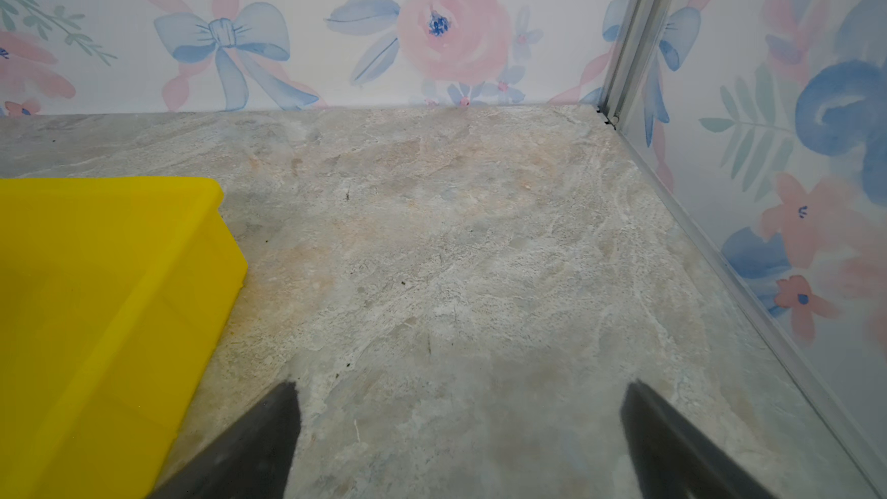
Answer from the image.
- What advance is still needed to bring the fingertips level with the bin at (106, 185) (inches)? Digits only.
= 5.6
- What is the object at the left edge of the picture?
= It is a yellow plastic container, only partly in view.
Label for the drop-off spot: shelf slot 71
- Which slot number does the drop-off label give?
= Slot 71
- Looking at the image, how far left or right of the fingertips is the bin at (106, 185) (inches)?
= 9.0 to the left
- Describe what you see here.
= A mottled grey stone-look surface is bordered by white panels printed with pastel flowers and bows, with part of a yellow container on the left and two blurry dark gripper tips at the bottom.
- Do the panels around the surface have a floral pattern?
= Yes, the panels are printed with flowers.
